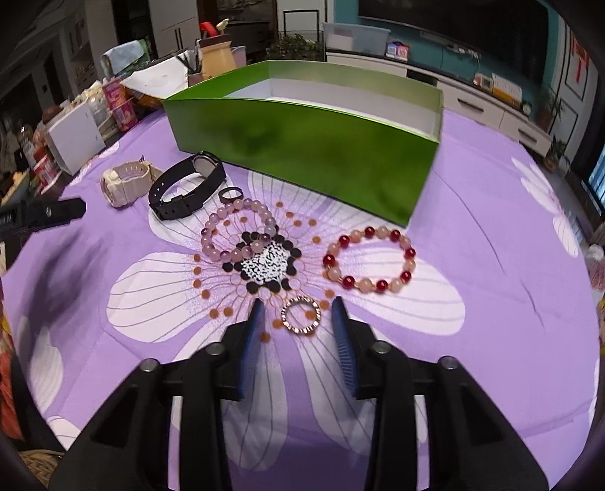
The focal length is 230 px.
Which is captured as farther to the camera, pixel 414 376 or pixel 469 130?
pixel 469 130

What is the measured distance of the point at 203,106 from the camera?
173 mm

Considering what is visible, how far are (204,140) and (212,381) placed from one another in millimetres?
225

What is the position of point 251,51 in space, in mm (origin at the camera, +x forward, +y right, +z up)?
(2522, -717, 2911)

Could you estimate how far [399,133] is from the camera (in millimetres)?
114

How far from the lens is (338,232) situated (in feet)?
0.54

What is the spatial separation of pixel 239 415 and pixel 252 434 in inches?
0.48

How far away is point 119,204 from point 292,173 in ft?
0.59

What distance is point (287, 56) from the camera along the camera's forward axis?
143.7 cm

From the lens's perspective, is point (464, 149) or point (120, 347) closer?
point (120, 347)

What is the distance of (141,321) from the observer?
0.405 feet

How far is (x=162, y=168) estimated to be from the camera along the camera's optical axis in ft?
0.75

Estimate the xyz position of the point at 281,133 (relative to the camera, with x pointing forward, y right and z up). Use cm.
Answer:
(15.9, -1.3, 8.3)

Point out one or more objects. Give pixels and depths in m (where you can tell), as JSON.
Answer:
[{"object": "cloth", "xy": [491, 264], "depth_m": 0.141}, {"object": "slim watch", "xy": [187, 186]}, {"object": "green box", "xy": [302, 147], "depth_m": 0.160}, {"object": "beaded bracelet", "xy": [238, 235]}, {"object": "small ring", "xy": [229, 193]}, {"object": "studded ring", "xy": [300, 315]}]

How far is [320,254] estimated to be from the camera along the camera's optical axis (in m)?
0.15

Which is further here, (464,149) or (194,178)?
(464,149)

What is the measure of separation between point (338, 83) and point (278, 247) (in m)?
0.28

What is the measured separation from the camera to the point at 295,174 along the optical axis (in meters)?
0.18
